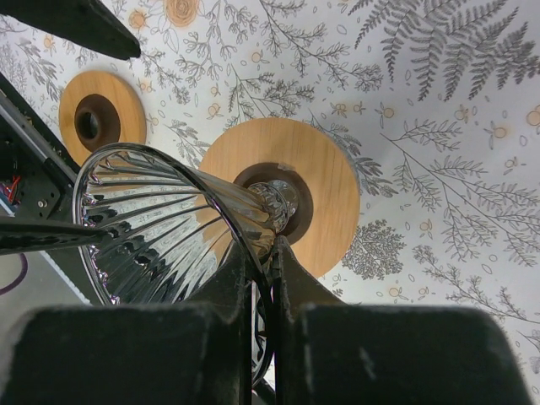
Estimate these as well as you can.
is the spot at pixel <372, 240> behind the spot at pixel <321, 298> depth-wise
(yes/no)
Yes

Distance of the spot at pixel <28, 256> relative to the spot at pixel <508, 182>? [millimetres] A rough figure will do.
607 millimetres

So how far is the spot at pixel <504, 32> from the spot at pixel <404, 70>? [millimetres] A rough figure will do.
73 millimetres

